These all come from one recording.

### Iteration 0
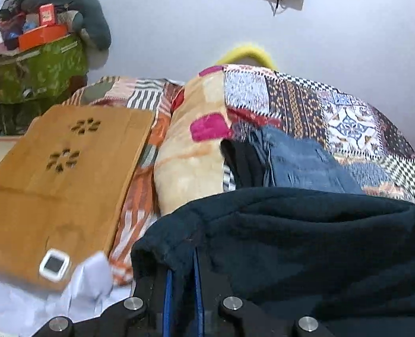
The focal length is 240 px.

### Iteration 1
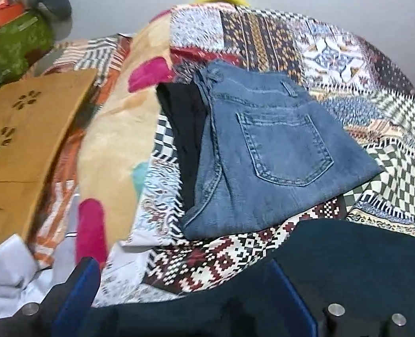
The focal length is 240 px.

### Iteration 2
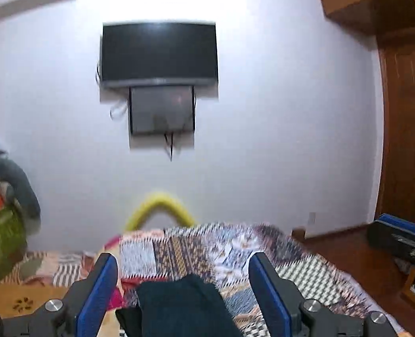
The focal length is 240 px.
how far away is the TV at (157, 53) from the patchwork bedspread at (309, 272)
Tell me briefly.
It's about 138.8 cm.
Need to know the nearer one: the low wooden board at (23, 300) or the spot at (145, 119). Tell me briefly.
The low wooden board at (23, 300), I think.
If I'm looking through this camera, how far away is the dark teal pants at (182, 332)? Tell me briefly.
The dark teal pants at (182, 332) sits about 42.1 cm away.
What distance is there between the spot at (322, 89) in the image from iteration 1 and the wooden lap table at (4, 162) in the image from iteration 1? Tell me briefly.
65.0 cm or so.
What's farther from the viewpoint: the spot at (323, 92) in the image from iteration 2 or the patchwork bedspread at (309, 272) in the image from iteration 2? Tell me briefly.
The spot at (323, 92) in the image from iteration 2 is the more distant one.
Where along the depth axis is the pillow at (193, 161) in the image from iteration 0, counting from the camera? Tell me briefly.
I'd estimate 47.6 cm.
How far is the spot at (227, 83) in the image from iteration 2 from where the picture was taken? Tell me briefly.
It's about 156.9 cm away.
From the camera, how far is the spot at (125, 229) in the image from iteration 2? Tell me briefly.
Roughly 154.2 cm from the viewpoint.
